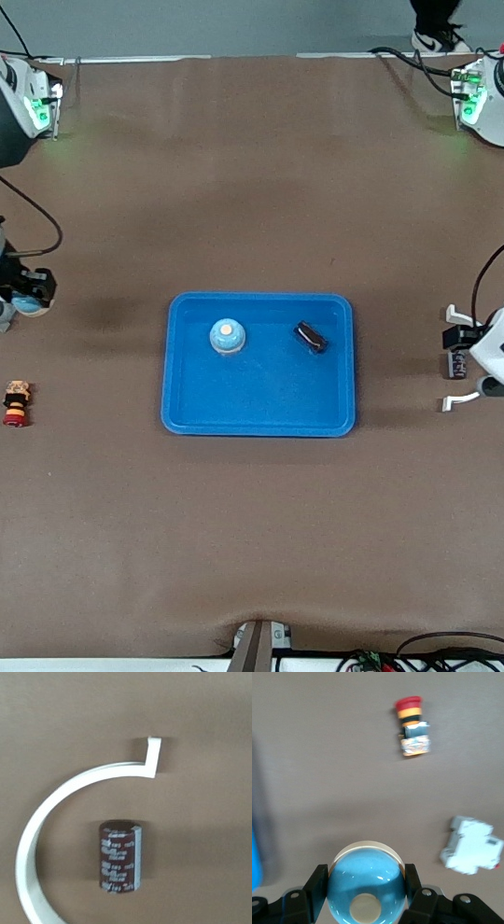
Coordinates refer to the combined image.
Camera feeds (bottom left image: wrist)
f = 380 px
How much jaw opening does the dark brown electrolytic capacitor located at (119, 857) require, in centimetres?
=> 2.8cm
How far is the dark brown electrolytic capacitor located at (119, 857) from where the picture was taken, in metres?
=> 0.257m
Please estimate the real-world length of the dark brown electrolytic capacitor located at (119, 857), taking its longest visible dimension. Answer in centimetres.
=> 5.1cm
